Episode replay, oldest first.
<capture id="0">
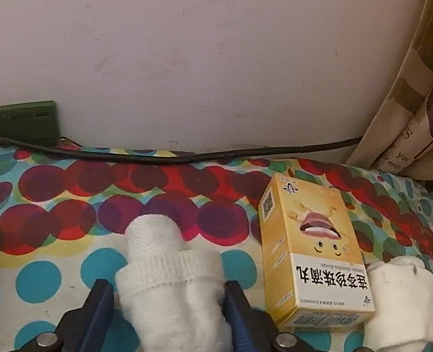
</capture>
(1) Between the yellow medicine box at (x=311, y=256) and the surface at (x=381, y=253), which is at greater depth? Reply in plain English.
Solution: Of the yellow medicine box at (x=311, y=256) and the surface at (x=381, y=253), the one with the larger depth is the surface at (x=381, y=253).
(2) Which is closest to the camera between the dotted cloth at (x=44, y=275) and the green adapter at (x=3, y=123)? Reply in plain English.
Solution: Comparing how far the dotted cloth at (x=44, y=275) and the green adapter at (x=3, y=123) are from the camera, the nearer is the dotted cloth.
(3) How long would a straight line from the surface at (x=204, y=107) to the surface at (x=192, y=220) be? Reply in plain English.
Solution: As the crow flies, the surface at (x=204, y=107) to the surface at (x=192, y=220) is 8.9 cm.
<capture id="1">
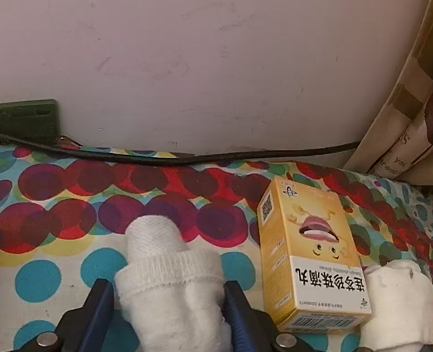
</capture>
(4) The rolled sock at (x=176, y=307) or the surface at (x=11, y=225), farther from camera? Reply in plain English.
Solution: In this photo, of the rolled sock at (x=176, y=307) and the surface at (x=11, y=225), the more distant one is the surface at (x=11, y=225).
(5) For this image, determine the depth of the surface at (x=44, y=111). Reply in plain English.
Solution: The estimated depth of the surface at (x=44, y=111) from the camera is 16.9 cm.
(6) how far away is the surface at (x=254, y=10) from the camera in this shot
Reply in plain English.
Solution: The depth of the surface at (x=254, y=10) is 16.3 cm.
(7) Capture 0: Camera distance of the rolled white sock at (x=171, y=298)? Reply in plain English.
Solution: The distance between the lens and the rolled white sock at (x=171, y=298) is 8.6 cm.
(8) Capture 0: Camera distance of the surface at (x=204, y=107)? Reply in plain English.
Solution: The z-distance from the camera to the surface at (x=204, y=107) is 20.3 cm.
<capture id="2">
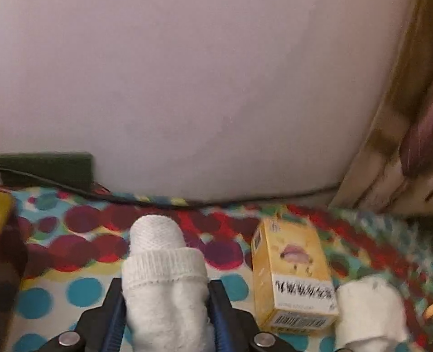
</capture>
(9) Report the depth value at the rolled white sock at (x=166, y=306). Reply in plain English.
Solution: The rolled white sock at (x=166, y=306) is at a depth of 9.0 cm.
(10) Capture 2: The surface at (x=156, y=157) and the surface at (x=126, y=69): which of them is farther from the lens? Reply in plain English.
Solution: Between the surface at (x=126, y=69) and the surface at (x=156, y=157), the one that lies farther from the camera is the surface at (x=156, y=157).
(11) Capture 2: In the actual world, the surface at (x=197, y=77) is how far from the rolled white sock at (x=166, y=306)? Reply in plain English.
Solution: Measured in 3D, the distance from the surface at (x=197, y=77) to the rolled white sock at (x=166, y=306) is 18.0 cm.
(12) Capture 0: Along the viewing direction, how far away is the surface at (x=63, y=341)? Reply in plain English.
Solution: The z-distance from the camera to the surface at (x=63, y=341) is 6.2 cm.
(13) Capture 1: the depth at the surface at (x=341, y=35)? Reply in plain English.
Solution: The distance from the camera to the surface at (x=341, y=35) is 18.4 cm.
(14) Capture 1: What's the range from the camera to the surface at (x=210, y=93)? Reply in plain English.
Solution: The camera depth at the surface at (x=210, y=93) is 19.7 cm.
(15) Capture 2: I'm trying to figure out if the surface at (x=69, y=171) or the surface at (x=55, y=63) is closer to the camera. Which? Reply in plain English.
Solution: Of the surface at (x=69, y=171) and the surface at (x=55, y=63), the one in front from the camera's view is the surface at (x=55, y=63).
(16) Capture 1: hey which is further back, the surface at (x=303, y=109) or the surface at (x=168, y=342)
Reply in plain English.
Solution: Between the surface at (x=303, y=109) and the surface at (x=168, y=342), the greater distance from the camera belongs to the surface at (x=303, y=109).
